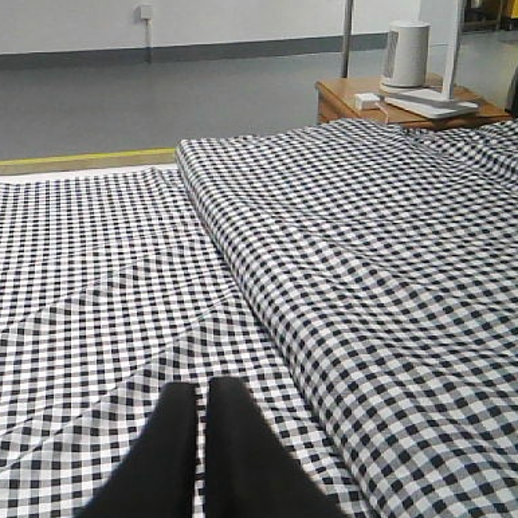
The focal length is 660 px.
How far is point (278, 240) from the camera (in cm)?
98.4
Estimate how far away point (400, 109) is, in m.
1.824
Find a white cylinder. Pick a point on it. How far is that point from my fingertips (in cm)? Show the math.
Where the fingertips would meet: pixel (206, 423), depth ≈ 12.0 cm
White cylinder: pixel (407, 53), depth ≈ 194.0 cm
Forward = object depth - fingertip depth = 194.0 - 12.0 = 182.0 cm
Right of the fingertips ≈ 58.5 cm
Down from the fingertips ≈ -62.2 cm
Total distance = sqrt(forward^2 + right^2 + down^2) = sqrt(182.0^2 + 58.5^2 + (-62.2)^2) = 201.0 cm
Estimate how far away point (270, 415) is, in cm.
76.1
